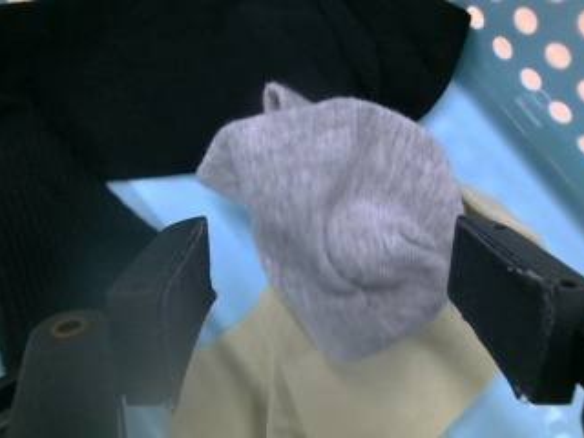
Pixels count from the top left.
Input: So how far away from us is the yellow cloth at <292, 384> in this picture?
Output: Around 140 mm.
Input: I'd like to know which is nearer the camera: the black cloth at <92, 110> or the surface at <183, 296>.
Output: The surface at <183, 296>.
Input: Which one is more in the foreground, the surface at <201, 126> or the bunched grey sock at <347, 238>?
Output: The bunched grey sock at <347, 238>.
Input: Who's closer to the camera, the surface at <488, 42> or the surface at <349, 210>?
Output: The surface at <349, 210>.
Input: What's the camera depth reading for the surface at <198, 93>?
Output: Around 162 mm.
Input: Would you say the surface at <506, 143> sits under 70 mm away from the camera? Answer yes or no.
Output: No.
